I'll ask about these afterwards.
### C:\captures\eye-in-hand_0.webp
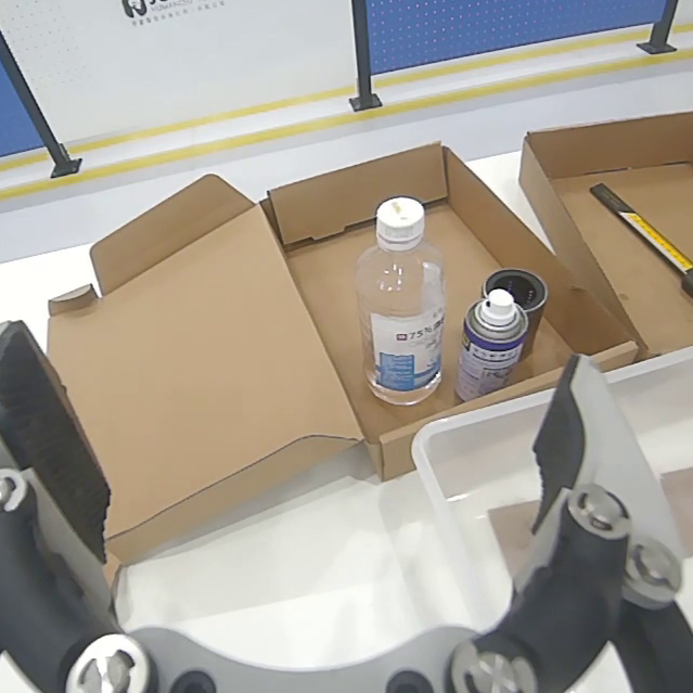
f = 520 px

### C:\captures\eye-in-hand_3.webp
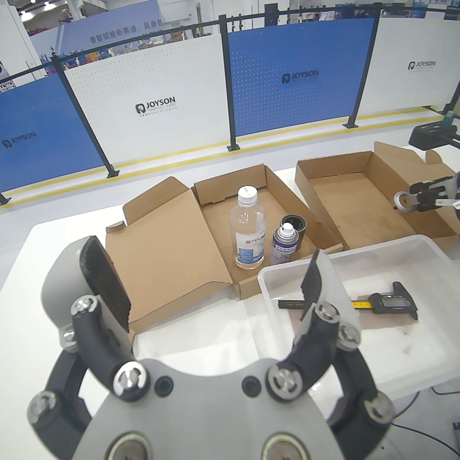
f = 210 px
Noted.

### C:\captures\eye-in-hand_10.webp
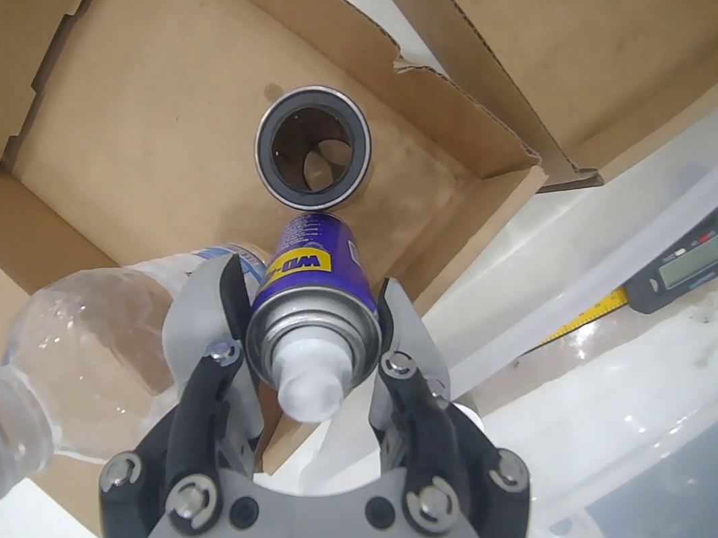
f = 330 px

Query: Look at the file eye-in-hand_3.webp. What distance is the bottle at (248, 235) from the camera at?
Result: 37.0 centimeters
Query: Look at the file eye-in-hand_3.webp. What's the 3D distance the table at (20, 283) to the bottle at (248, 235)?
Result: 59.1 centimeters
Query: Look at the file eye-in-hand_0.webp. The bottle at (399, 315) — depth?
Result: 36.7 centimeters
